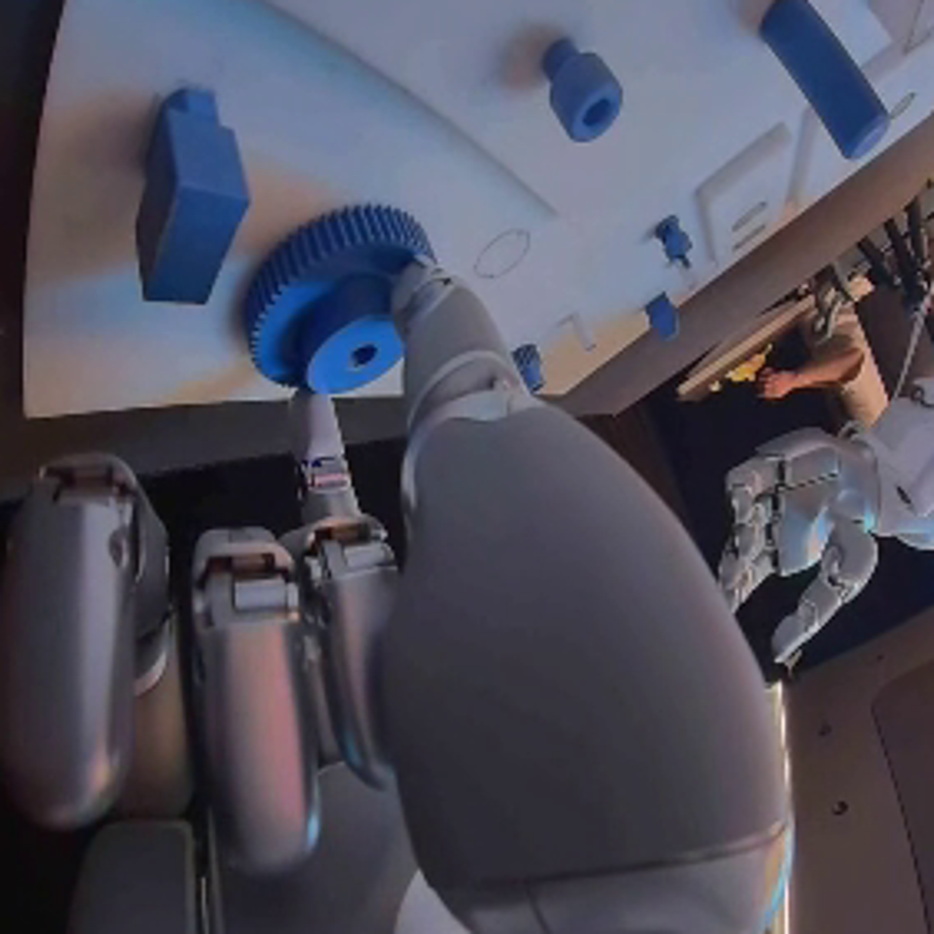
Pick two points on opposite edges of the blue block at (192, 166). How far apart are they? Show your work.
Actual size ≈ 3.3 cm
Edge pixels: (192, 87), (192, 303)
Apparent size = 303 − 87 = 216 px
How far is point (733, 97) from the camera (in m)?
0.117
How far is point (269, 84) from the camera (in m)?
0.070
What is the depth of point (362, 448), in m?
0.298
